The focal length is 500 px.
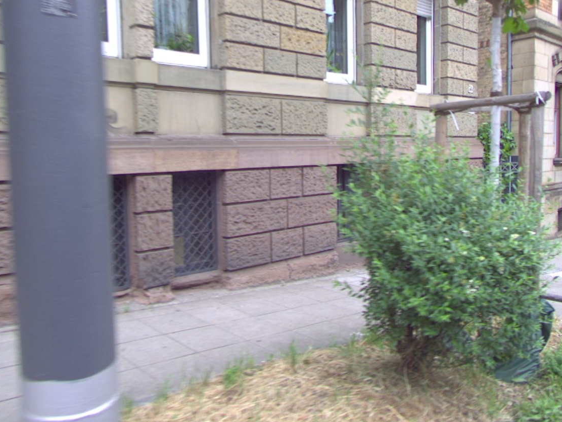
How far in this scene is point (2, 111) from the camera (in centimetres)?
410

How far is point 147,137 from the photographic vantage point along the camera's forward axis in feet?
16.5

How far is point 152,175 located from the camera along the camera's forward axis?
509 cm

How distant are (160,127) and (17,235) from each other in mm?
1827

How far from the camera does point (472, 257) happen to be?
942 centimetres

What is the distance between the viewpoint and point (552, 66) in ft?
41.2

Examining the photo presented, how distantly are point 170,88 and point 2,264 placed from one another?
240 centimetres

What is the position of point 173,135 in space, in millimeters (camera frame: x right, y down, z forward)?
(-1161, -781, 5311)

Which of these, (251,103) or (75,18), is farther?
(251,103)

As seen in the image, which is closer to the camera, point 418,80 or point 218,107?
point 218,107

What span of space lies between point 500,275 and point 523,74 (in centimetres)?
653

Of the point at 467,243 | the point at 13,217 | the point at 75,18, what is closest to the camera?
the point at 75,18

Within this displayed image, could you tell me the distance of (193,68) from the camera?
5510mm

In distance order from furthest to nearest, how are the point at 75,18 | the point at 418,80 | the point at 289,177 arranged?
the point at 418,80 → the point at 289,177 → the point at 75,18

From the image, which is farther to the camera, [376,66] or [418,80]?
[418,80]

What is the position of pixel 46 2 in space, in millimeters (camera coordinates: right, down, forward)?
(-781, -668, 1598)

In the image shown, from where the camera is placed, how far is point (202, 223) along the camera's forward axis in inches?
225

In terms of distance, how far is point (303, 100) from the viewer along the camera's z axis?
6657 mm

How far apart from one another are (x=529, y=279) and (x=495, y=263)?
126 centimetres

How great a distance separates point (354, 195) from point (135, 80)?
10.1 ft

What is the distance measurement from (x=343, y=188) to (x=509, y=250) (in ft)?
28.4

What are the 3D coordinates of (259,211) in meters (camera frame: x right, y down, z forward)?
(-0.27, 0.00, 6.13)

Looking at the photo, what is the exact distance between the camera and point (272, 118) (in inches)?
247
